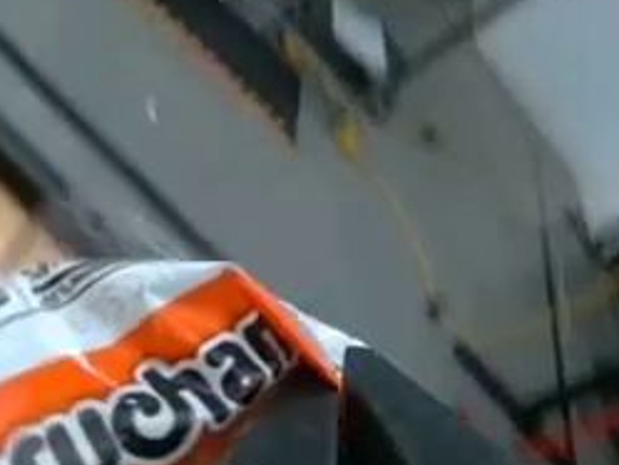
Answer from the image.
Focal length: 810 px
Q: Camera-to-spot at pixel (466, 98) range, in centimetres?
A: 408 cm
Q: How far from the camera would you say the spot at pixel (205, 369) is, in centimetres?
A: 10 cm
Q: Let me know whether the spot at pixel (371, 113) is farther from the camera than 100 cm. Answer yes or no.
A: yes
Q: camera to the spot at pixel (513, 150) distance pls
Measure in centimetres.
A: 424 cm
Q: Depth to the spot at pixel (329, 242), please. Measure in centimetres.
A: 243 cm
